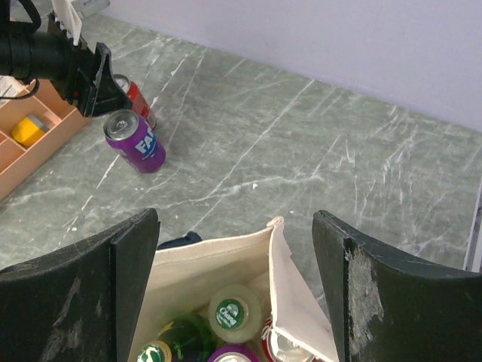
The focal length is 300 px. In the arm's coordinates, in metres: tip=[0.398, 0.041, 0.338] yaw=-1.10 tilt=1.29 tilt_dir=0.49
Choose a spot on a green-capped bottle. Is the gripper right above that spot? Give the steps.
Green-capped bottle: pixel (235, 307)
Where the gripper would land: (251, 244)
Gap right in the picture ≈ -0.020 m
Gap up in the picture ≈ -0.045 m
Picture right, in the arm's axes = (cos(yaw), sin(yaw)) = (cos(-1.10), sin(-1.10)) = (0.454, -0.891)
Picture up, in the arm's axes = (-sin(yaw), cos(yaw)) = (0.891, 0.454)
Move = gap right * picture right + gap up * picture up = -0.020 * (0.454, -0.891) + (-0.045) * (0.891, 0.454) = (-0.049, -0.003) m
Goal = tip + move = (0.398, 0.041) + (-0.049, -0.003) = (0.349, 0.038) m
Length of the move = sqrt((-0.049)^2 + (-0.003)^2) = 0.049 m
Lined up (within 0.02 m)? 0.049 >= 0.02, so no
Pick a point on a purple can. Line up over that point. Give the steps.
Purple can: pixel (129, 135)
Where the gripper would land: (251, 244)
Gap right in the picture ≈ -0.184 m
Gap up in the picture ≈ 0.186 m
Picture right, in the arm's axes = (cos(yaw), sin(yaw)) = (cos(-1.10), sin(-1.10)) = (0.454, -0.891)
Picture up, in the arm's axes = (-sin(yaw), cos(yaw)) = (0.891, 0.454)
Move = gap right * picture right + gap up * picture up = -0.184 * (0.454, -0.891) + 0.186 * (0.891, 0.454) = (0.082, 0.248) m
Goal = tip + move = (0.398, 0.041) + (0.082, 0.248) = (0.480, 0.289) m
Length of the move = sqrt(0.082^2 + 0.248^2) = 0.261 m
Lined up before the move (within 0.02 m)? 0.261 >= 0.02, so no
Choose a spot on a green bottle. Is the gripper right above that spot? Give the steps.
Green bottle: pixel (186, 338)
Where the gripper would land: (251, 244)
Gap right in the picture ≈ -0.077 m
Gap up in the picture ≈ -0.076 m
Picture right, in the arm's axes = (cos(yaw), sin(yaw)) = (cos(-1.10), sin(-1.10)) = (0.454, -0.891)
Picture up, in the arm's axes = (-sin(yaw), cos(yaw)) = (0.891, 0.454)
Move = gap right * picture right + gap up * picture up = -0.077 * (0.454, -0.891) + (-0.076) * (0.891, 0.454) = (-0.103, 0.034) m
Goal = tip + move = (0.398, 0.041) + (-0.103, 0.034) = (0.295, 0.075) m
Length of the move = sqrt((-0.103)^2 + 0.034^2) = 0.108 m
Lined up (within 0.02 m)? 0.108 >= 0.02, so no
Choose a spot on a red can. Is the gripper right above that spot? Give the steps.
Red can: pixel (128, 86)
Where the gripper would land: (251, 244)
Gap right in the picture ≈ -0.201 m
Gap up in the picture ≈ 0.276 m
Picture right, in the arm's axes = (cos(yaw), sin(yaw)) = (cos(-1.10), sin(-1.10)) = (0.454, -0.891)
Picture up, in the arm's axes = (-sin(yaw), cos(yaw)) = (0.891, 0.454)
Move = gap right * picture right + gap up * picture up = -0.201 * (0.454, -0.891) + 0.276 * (0.891, 0.454) = (0.155, 0.304) m
Goal = tip + move = (0.398, 0.041) + (0.155, 0.304) = (0.553, 0.345) m
Length of the move = sqrt(0.155^2 + 0.304^2) = 0.341 m
Lined up (within 0.02 m)? 0.341 >= 0.02, so no
